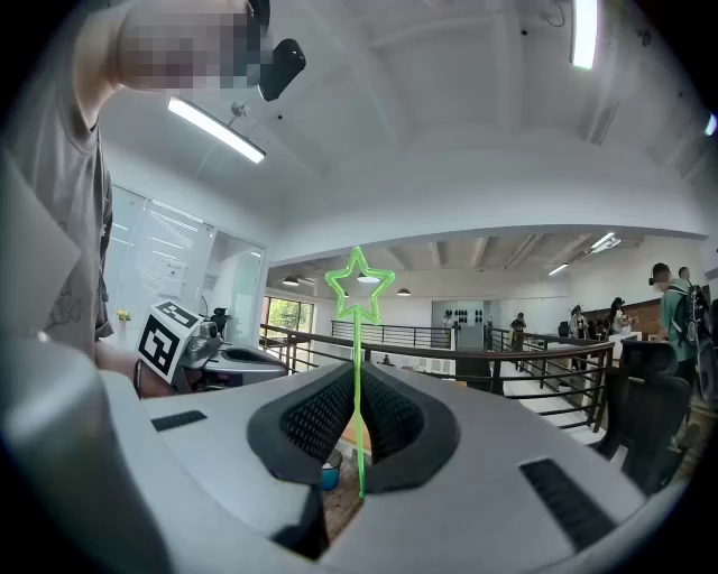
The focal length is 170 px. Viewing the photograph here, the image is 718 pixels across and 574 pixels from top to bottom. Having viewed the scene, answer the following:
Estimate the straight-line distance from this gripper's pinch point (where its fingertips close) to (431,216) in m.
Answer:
1.836

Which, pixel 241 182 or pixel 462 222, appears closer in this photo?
pixel 462 222

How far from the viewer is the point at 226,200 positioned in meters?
2.212

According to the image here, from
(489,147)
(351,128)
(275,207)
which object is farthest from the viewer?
(275,207)

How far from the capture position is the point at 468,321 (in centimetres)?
623.0

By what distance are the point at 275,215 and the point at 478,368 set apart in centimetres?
709.8

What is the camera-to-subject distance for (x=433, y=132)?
1681 mm

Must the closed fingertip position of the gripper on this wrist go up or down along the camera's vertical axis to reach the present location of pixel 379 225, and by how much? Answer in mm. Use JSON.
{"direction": "up", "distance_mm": 724}

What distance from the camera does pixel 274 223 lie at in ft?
9.580

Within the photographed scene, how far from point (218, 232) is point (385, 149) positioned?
9.375 feet

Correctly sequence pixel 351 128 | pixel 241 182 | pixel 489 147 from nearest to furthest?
pixel 489 147 < pixel 351 128 < pixel 241 182

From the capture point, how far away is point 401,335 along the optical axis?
22.163 ft

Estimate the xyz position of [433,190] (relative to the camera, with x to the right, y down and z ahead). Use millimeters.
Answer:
(822, -1042, 1660)

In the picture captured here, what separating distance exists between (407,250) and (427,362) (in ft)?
14.708

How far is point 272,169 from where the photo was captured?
242.4 centimetres

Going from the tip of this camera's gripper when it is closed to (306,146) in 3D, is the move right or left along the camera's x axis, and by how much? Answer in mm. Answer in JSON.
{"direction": "left", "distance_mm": 788}

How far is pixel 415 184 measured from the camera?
179.0 centimetres

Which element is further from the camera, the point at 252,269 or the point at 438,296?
the point at 438,296

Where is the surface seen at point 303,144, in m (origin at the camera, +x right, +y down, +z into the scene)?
(-0.837, -2.083, 2.040)

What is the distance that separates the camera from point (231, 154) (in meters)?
1.925

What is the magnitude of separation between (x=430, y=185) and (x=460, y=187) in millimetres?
341

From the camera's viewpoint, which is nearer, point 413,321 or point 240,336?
point 240,336

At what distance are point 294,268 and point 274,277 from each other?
34.92 inches

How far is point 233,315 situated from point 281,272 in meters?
3.269

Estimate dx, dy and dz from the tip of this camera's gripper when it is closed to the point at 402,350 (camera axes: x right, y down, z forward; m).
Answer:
(0.423, 0.603, 1.464)

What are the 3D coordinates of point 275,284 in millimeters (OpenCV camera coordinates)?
(-3012, 24, 5702)

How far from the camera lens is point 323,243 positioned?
229.3cm
